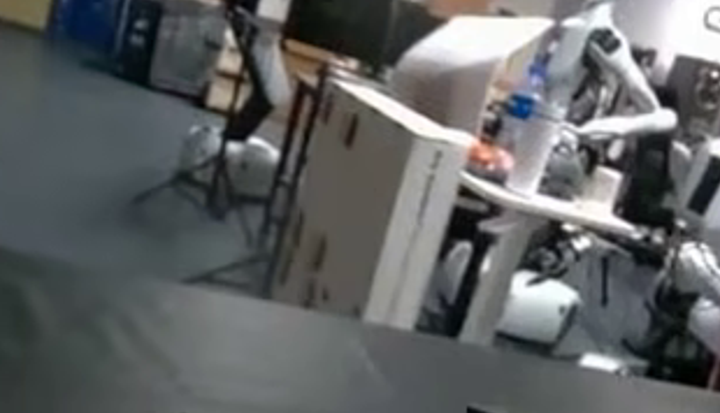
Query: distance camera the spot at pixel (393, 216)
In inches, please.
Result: 56.5 inches, roughly.
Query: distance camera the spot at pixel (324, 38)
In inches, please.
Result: 92.3 inches, roughly.
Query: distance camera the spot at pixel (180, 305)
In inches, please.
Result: 24.1 inches, roughly.
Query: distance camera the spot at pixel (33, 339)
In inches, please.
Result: 19.4 inches, roughly.
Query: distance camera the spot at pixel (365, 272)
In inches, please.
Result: 59.3 inches, roughly.
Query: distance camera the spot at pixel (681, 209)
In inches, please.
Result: 87.3 inches, roughly.
